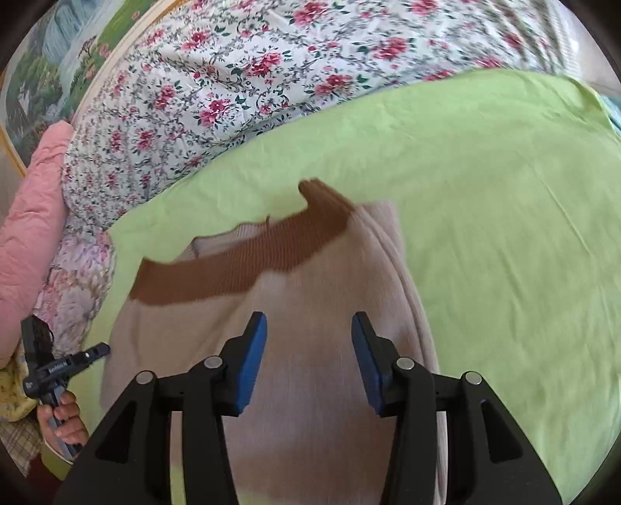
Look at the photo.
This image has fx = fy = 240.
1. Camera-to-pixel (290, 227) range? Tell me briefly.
The z-distance from the camera to pixel (290, 227) is 26.2 cm.
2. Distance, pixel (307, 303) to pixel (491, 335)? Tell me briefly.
In the real scene, pixel (307, 303) and pixel (491, 335) are separated by 14.1 cm, point to point.
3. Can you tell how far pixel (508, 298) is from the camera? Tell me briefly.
Pixel (508, 298) is at a depth of 11.7 cm.
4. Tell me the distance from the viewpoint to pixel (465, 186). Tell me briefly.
Relative to the camera, pixel (465, 186) sits at a depth of 18.8 cm.
